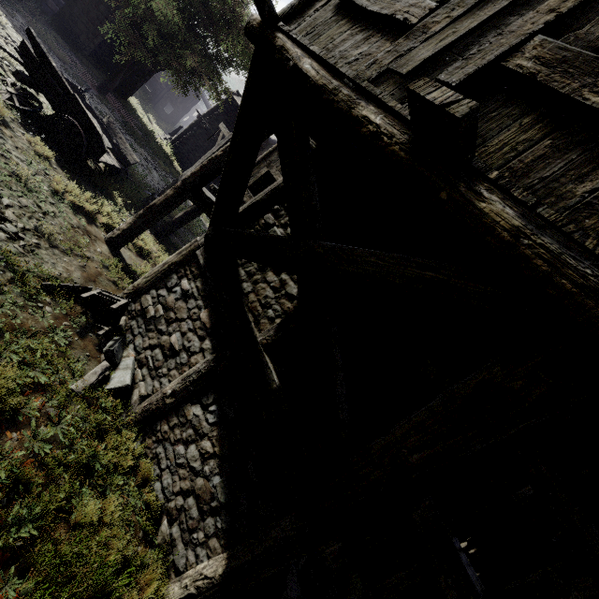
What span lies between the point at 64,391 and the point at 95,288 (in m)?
2.19

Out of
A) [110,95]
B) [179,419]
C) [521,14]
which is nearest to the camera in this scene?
[521,14]

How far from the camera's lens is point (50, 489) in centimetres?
320

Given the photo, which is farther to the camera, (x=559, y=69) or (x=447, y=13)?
(x=447, y=13)

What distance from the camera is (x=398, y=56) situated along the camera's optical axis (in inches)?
103

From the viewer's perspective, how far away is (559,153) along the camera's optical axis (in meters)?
1.83

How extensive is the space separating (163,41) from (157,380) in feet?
50.1

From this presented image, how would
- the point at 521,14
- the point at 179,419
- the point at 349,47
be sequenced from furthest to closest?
the point at 179,419 → the point at 349,47 → the point at 521,14

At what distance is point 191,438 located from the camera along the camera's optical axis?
445 cm

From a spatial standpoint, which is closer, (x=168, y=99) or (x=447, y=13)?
(x=447, y=13)

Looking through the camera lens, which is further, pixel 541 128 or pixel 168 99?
pixel 168 99

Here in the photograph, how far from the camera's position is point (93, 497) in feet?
12.0

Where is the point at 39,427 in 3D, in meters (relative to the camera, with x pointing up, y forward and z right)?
(-1.52, 3.56, -3.08)

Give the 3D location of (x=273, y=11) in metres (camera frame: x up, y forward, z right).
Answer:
(3.24, 3.38, -0.29)

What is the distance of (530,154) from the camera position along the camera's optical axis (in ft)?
6.21

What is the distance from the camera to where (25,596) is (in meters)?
2.62

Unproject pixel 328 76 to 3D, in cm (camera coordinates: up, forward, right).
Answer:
(208, 280, 28)

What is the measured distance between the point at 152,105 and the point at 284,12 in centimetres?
3671

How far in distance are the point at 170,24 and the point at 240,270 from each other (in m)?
13.1

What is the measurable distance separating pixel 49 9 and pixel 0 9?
8121mm

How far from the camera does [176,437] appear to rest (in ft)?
14.9

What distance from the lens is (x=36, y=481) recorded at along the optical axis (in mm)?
3107

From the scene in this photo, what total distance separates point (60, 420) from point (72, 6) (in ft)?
83.0
